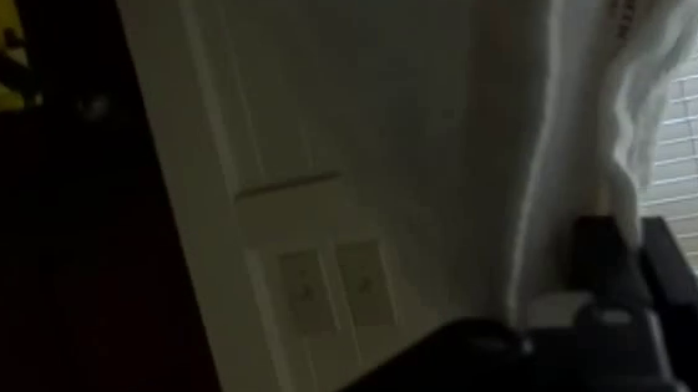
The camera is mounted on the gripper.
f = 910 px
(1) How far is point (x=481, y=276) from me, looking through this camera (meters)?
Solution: approximately 0.160 m
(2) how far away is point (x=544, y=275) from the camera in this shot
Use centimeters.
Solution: approximately 15.9 cm
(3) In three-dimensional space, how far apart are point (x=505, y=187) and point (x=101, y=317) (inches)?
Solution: approximately 59.6 in
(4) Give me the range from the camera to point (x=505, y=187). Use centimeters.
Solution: approximately 15.6 cm
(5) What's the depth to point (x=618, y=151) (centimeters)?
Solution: approximately 15.8 cm
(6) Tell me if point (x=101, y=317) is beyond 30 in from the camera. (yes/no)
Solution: yes
